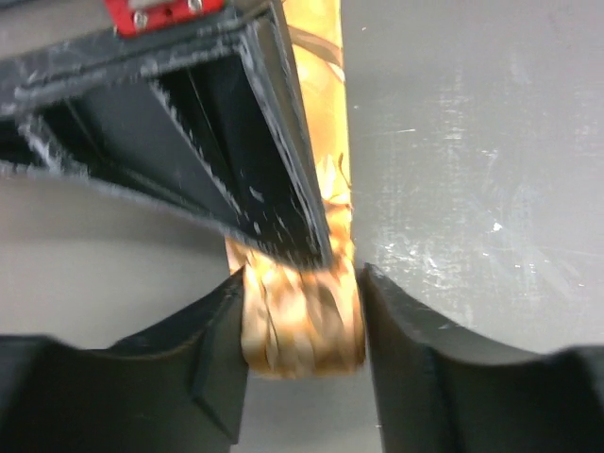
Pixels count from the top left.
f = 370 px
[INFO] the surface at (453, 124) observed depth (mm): 150
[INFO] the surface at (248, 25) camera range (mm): 68
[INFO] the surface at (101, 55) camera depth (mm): 69
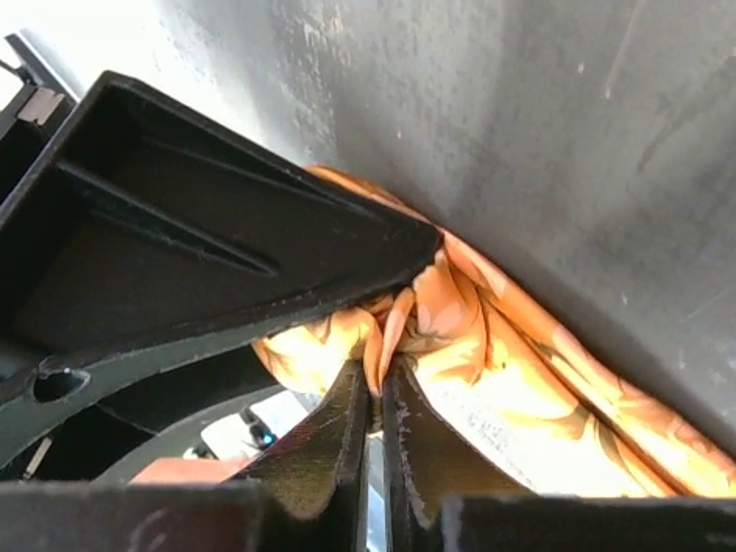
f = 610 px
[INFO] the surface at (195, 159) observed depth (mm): 140
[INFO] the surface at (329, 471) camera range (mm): 80
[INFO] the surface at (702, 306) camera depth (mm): 89
